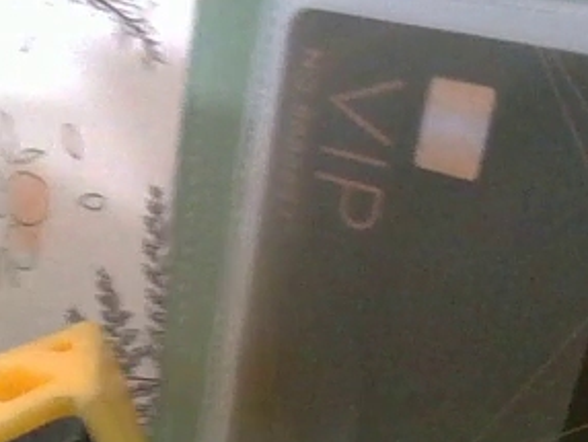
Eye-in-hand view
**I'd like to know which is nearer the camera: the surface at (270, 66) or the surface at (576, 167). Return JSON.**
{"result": "surface at (576, 167)"}

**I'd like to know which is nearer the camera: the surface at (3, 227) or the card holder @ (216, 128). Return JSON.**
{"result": "card holder @ (216, 128)"}

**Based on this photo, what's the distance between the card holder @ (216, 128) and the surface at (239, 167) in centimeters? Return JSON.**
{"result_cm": 0.8}

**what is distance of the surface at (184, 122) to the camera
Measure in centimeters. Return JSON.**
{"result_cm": 14.0}

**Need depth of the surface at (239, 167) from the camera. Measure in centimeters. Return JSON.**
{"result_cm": 13.3}

